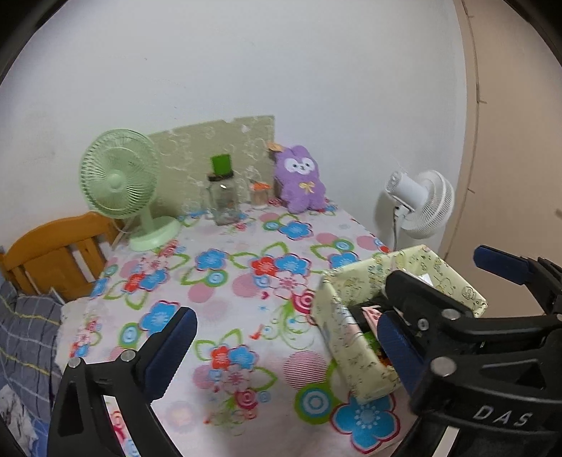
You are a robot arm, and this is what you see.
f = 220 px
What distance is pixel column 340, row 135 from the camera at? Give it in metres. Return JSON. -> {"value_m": 0.719}
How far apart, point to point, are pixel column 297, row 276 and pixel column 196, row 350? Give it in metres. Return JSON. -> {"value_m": 0.223}
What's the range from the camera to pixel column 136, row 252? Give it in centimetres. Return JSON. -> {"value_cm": 50.2}
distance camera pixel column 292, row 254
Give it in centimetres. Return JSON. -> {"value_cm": 46.7}
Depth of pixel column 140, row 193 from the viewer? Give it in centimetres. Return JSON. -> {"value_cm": 42.4}
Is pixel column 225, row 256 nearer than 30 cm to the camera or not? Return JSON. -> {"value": false}
